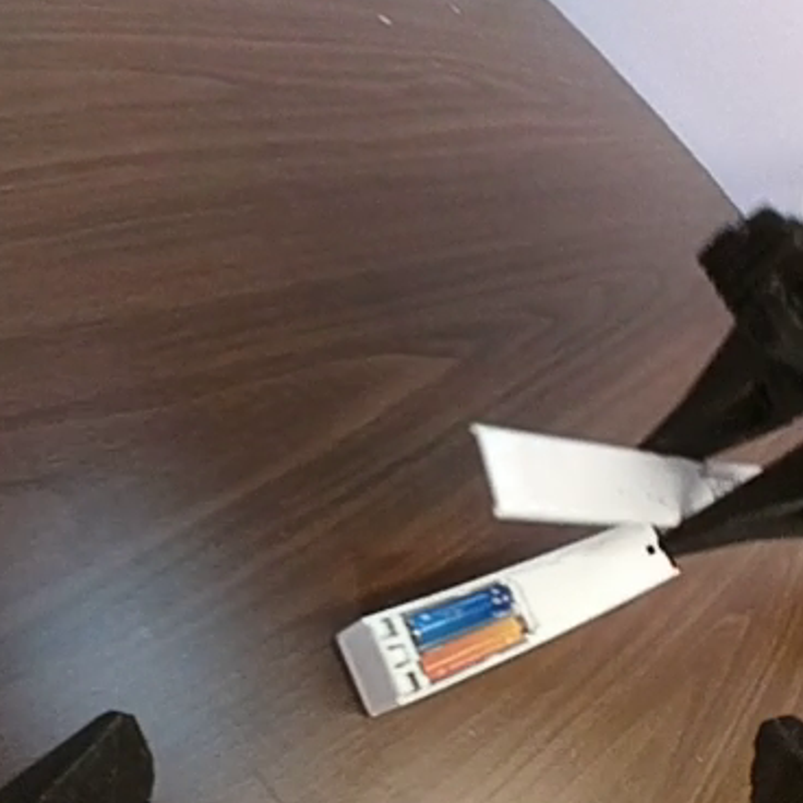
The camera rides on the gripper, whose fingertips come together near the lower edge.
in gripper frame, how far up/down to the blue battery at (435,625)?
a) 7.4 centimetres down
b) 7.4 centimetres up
a
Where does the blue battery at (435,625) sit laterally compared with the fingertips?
0.4 centimetres to the left
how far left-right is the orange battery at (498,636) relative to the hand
1.7 centimetres to the right
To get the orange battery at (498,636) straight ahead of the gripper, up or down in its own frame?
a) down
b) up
a
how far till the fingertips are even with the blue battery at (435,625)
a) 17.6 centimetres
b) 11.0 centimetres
b
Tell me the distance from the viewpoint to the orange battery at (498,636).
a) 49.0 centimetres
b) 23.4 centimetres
b
